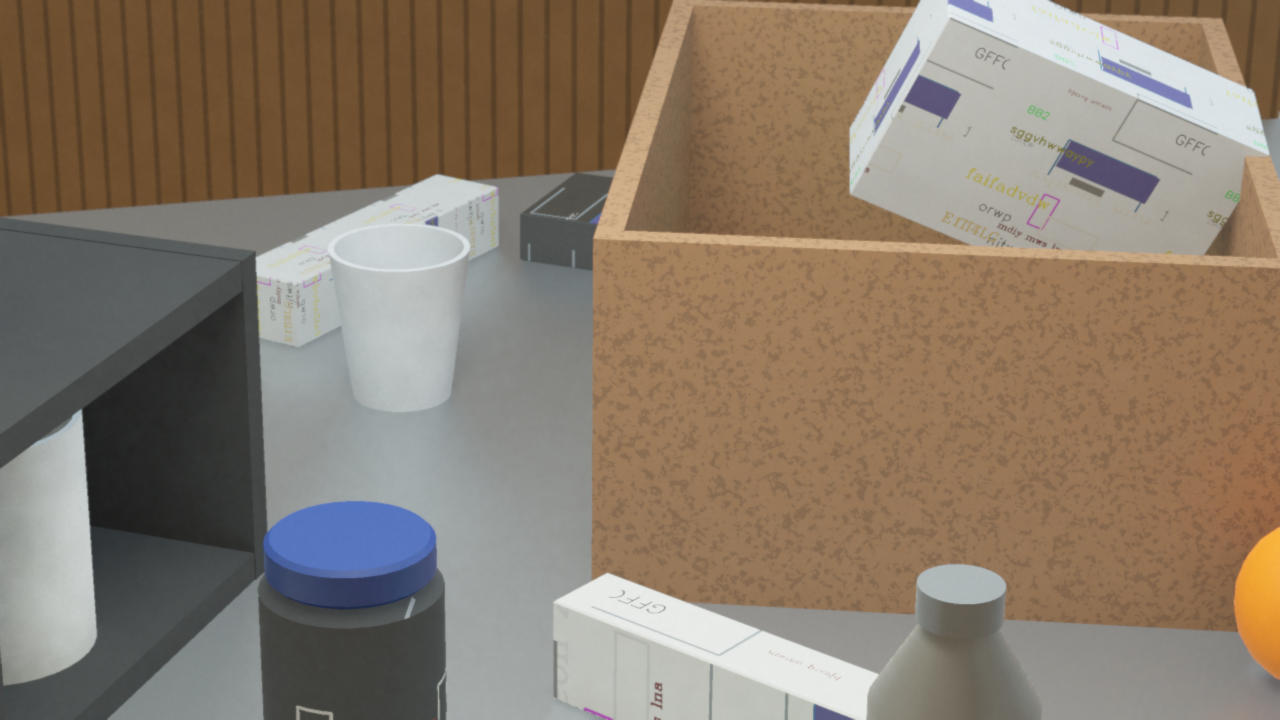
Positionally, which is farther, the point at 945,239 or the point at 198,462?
the point at 945,239

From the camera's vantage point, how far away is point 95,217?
1.741m

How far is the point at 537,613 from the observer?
49.43 inches

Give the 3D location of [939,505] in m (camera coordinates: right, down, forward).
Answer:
(0.130, 0.063, 1.238)

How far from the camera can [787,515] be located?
4.089ft

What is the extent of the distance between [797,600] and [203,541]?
0.269 m

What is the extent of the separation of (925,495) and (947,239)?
1.276 ft

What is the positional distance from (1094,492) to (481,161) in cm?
269.7

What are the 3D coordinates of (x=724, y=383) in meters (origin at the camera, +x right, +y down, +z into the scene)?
(0.036, 0.010, 1.226)

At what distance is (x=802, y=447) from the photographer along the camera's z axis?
4.048ft

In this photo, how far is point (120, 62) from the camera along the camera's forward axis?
3.901 meters

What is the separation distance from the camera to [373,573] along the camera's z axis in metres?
0.982

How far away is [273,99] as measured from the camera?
12.751 feet

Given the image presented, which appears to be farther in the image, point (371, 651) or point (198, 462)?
point (198, 462)

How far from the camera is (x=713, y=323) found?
1216 millimetres

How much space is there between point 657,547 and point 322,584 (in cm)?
30.1

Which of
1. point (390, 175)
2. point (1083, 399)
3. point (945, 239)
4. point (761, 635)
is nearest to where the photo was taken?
point (761, 635)

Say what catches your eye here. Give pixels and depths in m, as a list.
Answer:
- box (1050, 133): 1.323 m
- jar (352, 616): 0.986 m
